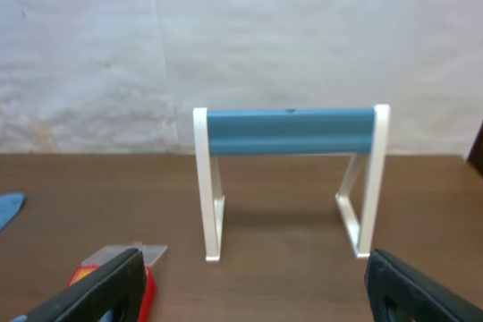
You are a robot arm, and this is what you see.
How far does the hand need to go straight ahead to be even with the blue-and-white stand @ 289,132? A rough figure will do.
35 cm more.
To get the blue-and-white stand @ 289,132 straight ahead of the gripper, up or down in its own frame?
The gripper should go down.
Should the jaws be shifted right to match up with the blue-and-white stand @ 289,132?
yes
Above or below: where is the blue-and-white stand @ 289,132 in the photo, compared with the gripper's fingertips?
In the photo, the blue-and-white stand @ 289,132 is above the gripper's fingertips.
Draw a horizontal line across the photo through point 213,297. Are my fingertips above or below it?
In the photo, the fingertips are above point 213,297.
